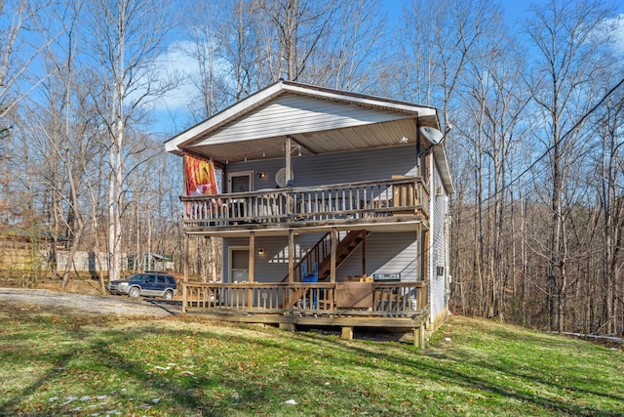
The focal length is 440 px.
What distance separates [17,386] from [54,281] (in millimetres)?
24153

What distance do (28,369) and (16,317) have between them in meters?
5.19

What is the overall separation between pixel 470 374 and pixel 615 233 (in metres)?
17.5

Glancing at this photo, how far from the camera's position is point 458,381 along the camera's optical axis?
758 centimetres

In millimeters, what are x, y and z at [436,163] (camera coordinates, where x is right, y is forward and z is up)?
(4156, 14844, 1499)

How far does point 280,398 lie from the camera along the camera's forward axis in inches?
234

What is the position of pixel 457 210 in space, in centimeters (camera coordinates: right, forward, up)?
(953, 2903, -13)

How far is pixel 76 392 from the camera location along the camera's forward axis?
5645 millimetres

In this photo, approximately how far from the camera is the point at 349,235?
13453mm

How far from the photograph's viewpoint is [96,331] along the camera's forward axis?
9.55 metres

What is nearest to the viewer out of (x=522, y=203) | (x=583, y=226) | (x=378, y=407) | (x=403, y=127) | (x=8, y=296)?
(x=378, y=407)

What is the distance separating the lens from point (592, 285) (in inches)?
869

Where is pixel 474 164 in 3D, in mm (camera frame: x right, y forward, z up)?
(11442, 31297, 3093)

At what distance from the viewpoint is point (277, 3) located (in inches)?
931

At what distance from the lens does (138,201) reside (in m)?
43.1

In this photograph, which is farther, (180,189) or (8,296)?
(180,189)

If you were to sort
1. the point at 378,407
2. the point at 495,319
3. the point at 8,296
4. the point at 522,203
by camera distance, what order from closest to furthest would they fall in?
the point at 378,407, the point at 8,296, the point at 495,319, the point at 522,203

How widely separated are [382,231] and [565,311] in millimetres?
16153

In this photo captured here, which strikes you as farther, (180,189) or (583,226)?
(180,189)

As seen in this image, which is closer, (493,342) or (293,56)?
(493,342)

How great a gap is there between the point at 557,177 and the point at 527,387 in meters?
17.0

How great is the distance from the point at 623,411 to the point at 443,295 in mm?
10424

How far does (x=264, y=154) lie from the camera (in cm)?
1517
